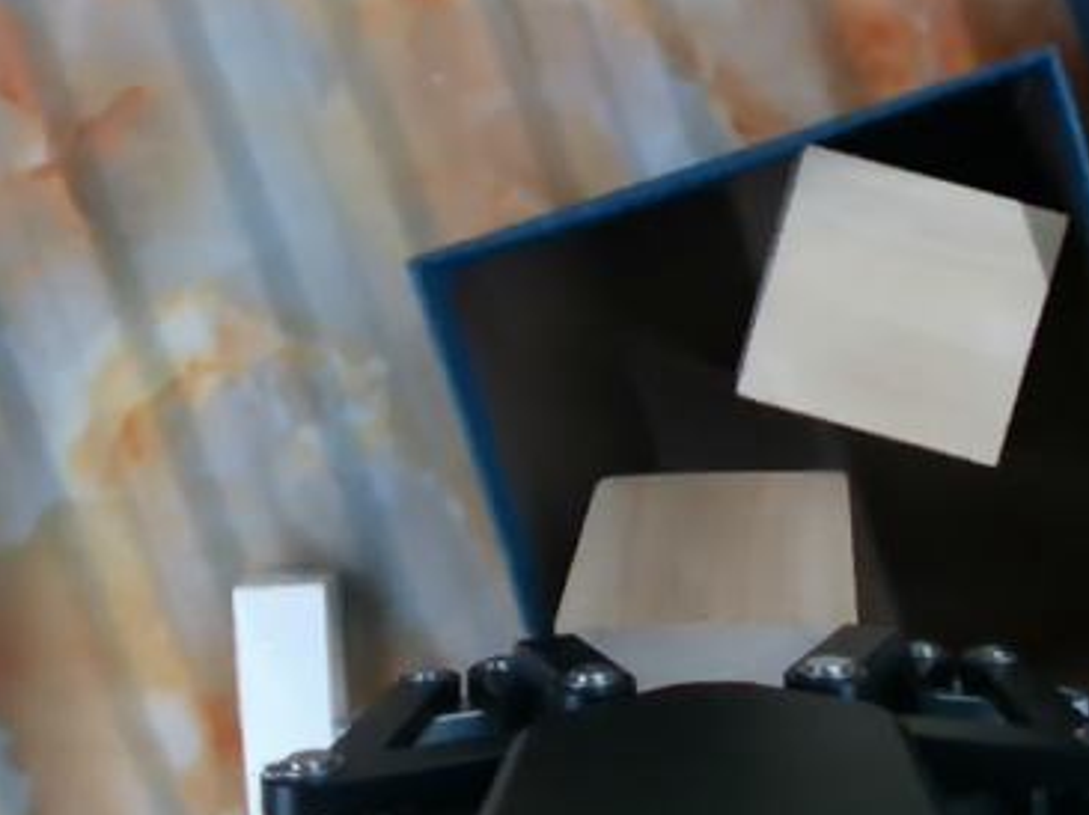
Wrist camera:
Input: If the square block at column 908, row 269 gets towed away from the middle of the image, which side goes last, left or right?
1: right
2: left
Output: 2: left
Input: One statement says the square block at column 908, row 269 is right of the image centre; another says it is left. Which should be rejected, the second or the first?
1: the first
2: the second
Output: 2: the second
